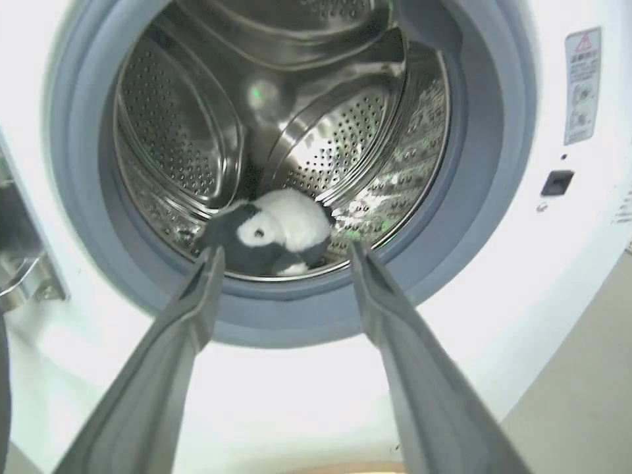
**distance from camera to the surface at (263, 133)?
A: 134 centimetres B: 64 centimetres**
B

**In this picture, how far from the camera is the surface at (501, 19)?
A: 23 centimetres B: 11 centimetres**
A

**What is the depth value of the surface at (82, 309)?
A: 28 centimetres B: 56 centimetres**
A

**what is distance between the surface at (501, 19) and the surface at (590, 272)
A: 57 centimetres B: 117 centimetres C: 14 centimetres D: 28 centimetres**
D

